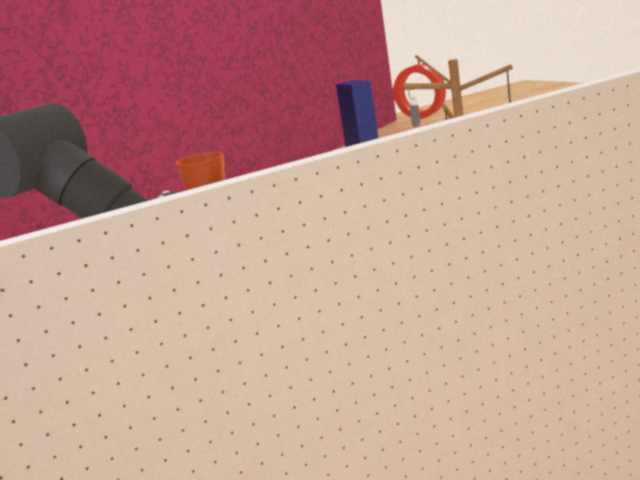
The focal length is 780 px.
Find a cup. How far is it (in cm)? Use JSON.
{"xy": [201, 170], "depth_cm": 134.3}
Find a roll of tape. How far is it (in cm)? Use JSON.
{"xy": [401, 95], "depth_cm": 152.8}
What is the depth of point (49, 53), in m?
3.74
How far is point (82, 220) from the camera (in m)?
0.75
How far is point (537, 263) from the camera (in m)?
1.02
